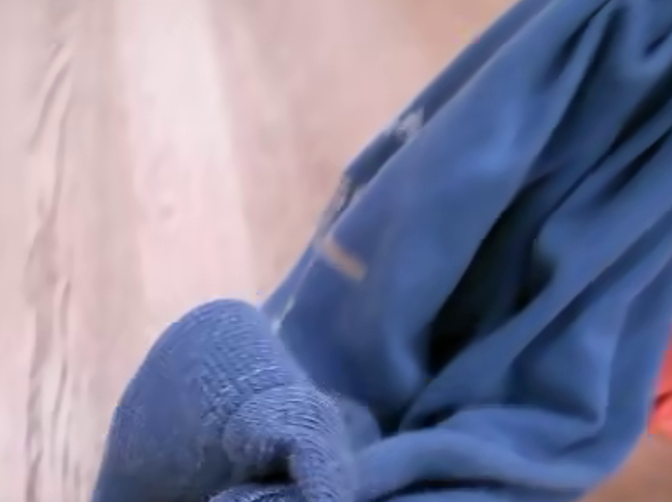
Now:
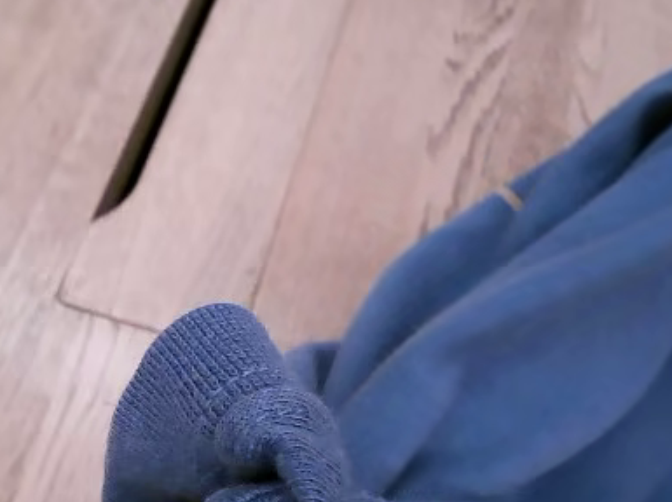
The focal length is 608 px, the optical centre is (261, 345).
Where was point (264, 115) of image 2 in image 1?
out of view
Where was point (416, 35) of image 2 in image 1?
out of view
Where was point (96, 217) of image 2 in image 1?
out of view
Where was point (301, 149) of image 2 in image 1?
out of view
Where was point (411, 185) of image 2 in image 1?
[18, 180]
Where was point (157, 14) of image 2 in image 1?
out of view
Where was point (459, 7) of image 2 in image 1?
[24, 50]
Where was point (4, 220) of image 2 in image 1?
out of view
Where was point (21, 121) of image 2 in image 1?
out of view
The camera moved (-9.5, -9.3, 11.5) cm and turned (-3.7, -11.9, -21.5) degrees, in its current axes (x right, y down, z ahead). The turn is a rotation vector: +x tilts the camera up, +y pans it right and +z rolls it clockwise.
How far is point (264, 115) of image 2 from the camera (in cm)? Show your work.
Same point in image 1: out of view, so can't triangulate
Estimated depth ≈ 30.6 cm
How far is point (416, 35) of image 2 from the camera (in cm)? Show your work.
Same point in image 1: out of view, so can't triangulate
Estimated depth ≈ 33.0 cm
